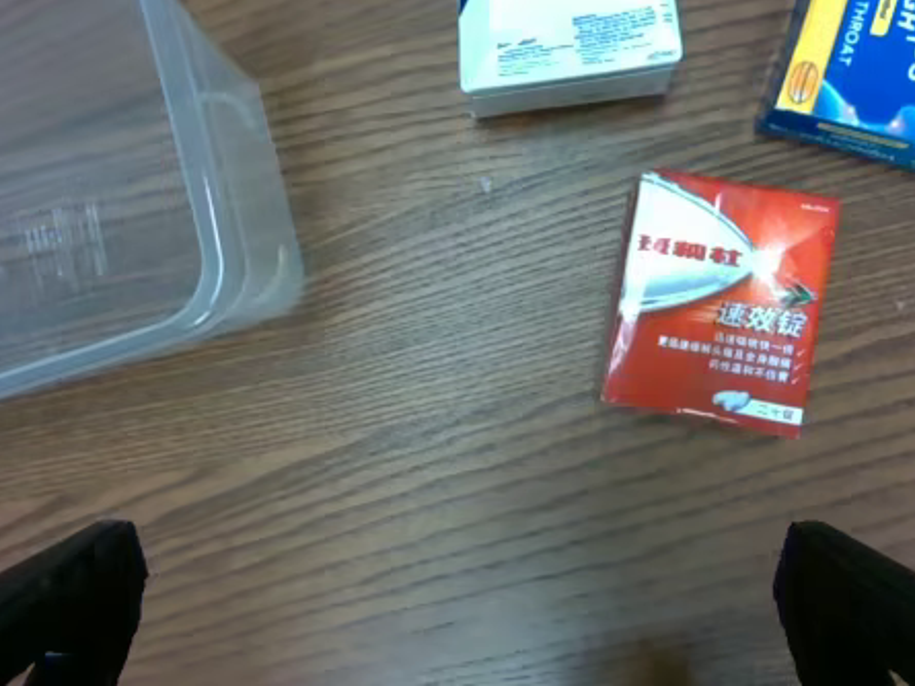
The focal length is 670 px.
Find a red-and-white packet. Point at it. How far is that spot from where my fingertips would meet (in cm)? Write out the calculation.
Where the fingertips would meet: pixel (449, 558), depth ≈ 9.5 cm
Red-and-white packet: pixel (728, 253), depth ≈ 24.0 cm
Ahead = object depth − fingertip depth = 24.0 − 9.5 = 14.5 cm
Right of the fingertips ≈ 10.1 cm
Down from the fingertips ≈ -5.7 cm
Straight-line distance = √(ahead² + right² + down²) = √(14.5² + 10.1² + (-5.7)²) = 18.6 cm
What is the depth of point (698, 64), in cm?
27.2
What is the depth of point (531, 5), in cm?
24.7
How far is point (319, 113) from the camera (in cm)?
29.5
